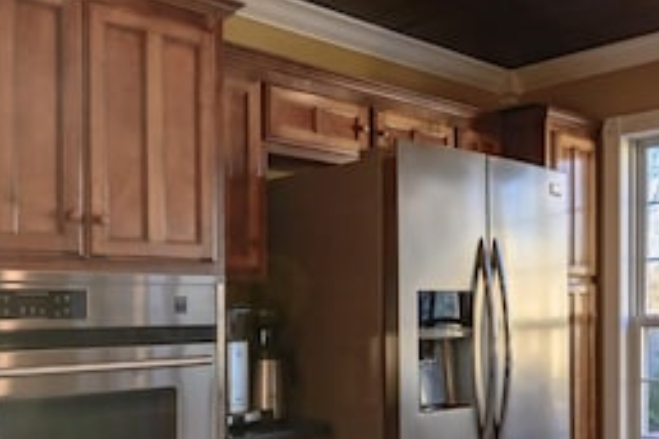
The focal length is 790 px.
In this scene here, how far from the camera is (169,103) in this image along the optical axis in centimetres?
233

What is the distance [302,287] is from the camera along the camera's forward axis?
290 centimetres

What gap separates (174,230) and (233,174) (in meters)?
0.58

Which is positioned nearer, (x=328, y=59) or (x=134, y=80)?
(x=134, y=80)

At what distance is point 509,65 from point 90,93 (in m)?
2.64

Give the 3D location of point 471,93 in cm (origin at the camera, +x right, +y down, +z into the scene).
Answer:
(76, -66, 422)

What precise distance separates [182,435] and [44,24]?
1149 mm

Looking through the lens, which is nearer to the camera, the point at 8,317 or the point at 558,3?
the point at 8,317

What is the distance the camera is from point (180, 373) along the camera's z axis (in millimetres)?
2236

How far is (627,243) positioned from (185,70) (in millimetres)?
2492

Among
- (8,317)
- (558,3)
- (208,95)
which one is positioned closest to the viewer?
(8,317)

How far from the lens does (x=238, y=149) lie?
2870mm

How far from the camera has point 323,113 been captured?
3.13 metres

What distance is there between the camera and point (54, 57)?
7.06ft

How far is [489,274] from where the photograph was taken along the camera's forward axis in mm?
2865

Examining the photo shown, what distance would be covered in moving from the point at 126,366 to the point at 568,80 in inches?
113

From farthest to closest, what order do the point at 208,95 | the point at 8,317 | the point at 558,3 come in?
the point at 558,3, the point at 208,95, the point at 8,317

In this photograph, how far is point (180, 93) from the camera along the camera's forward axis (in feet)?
7.74

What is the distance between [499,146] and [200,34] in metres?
1.81

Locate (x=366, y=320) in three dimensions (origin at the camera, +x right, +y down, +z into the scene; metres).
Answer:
(0.13, 0.35, 2.64)

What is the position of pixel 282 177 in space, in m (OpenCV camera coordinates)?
(-0.17, -0.15, 3.06)

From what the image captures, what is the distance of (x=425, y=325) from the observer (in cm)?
271

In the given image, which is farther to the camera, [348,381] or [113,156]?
[348,381]
